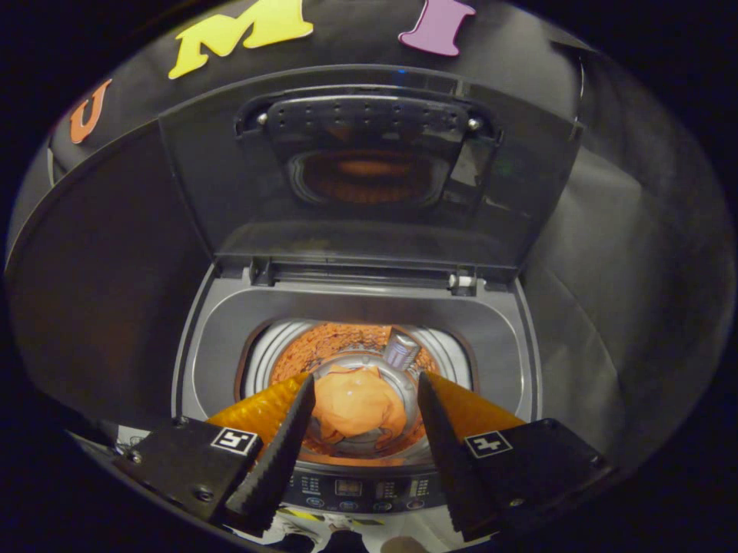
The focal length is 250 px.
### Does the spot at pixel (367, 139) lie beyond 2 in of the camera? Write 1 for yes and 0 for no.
1

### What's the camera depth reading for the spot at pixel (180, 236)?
9.0 in

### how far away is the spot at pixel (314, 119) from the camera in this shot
5.4 in

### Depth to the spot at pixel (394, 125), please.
5.6 in

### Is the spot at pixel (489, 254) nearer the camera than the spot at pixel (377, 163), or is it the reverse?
the spot at pixel (377, 163)

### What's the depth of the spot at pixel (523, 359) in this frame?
7.8 in

